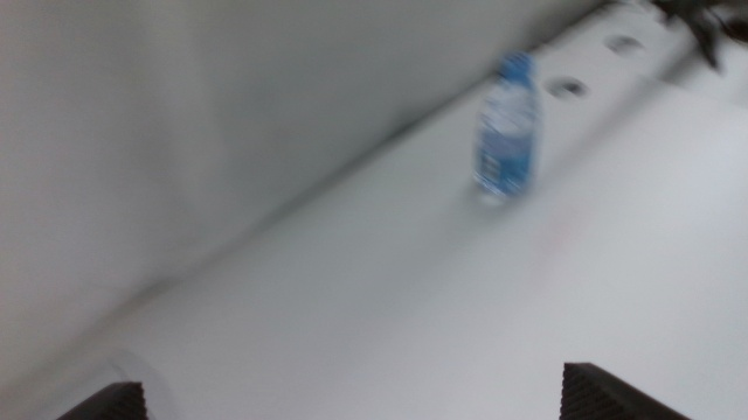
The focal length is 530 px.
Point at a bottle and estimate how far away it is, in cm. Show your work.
Location: (507, 123)
Edge pixels: (479, 120), (538, 127)
Size in pixels = √((538 - 479)² + (127 - 120)²) = 59 px
Real size ≈ 6.1 cm
Depth = focal length · real size / size in pixels = 530 · 6.1 / 59 = 54.8 cm
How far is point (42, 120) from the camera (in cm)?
36.8
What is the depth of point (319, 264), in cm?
56.9
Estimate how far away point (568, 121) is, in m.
0.662
